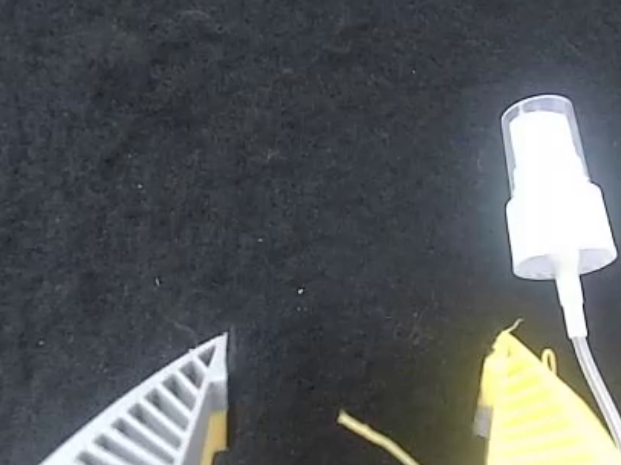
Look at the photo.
pixel (19, 386) z distance from camera - 14.7cm
range to pixel (323, 393) - 15.5cm
pixel (592, 29)/pixel (552, 422) closer to camera - pixel (552, 422)
more distant of pixel (474, 162) / pixel (3, 393) - pixel (474, 162)
pixel (592, 29)–pixel (323, 393) distance - 12.7cm
distance pixel (618, 72) to pixel (474, 162) - 5.2cm
pixel (618, 72) depth estimate - 19.4cm
pixel (3, 393) to pixel (19, 386) straight line - 0.3cm
